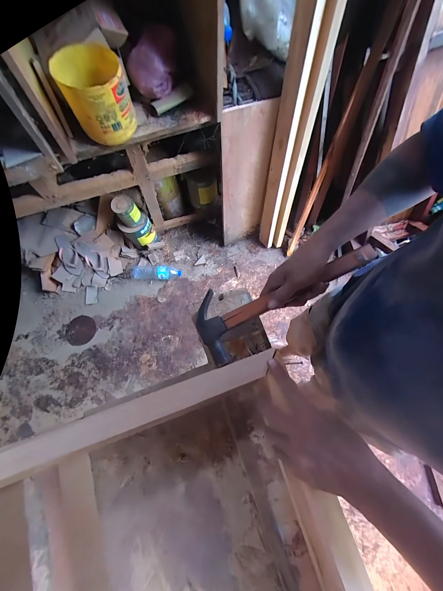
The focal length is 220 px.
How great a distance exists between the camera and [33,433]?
1.034 metres

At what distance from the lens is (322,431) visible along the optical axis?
0.271 metres

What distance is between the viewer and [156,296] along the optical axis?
127.6 centimetres

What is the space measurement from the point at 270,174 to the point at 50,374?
4.935ft

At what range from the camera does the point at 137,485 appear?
369 millimetres

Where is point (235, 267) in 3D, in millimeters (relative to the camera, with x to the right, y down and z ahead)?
(85, -171, 1340)

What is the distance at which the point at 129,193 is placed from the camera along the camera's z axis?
1.138m

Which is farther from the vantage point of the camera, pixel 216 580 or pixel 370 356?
pixel 216 580

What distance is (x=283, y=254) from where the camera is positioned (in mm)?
1360

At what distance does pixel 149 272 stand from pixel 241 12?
1050 mm

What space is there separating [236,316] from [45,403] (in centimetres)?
127.6

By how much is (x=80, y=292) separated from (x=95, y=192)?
23.68 inches

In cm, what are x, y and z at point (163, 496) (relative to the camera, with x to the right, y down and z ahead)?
(-9.7, 33.4, 36.6)

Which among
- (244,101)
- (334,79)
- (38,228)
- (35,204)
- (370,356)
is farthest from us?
(38,228)

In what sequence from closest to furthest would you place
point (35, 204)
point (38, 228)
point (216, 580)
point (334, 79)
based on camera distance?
1. point (216, 580)
2. point (35, 204)
3. point (334, 79)
4. point (38, 228)

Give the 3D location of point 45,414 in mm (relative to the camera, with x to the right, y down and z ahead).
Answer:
(-868, 586, 1087)

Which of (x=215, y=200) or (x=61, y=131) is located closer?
(x=61, y=131)

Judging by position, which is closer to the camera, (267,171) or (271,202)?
(267,171)

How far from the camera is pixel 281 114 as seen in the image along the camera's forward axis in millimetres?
843

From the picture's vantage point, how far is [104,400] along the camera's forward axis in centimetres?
110.7

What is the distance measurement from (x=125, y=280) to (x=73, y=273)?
0.956ft

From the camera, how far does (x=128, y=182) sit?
963mm

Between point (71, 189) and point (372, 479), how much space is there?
124.2 centimetres
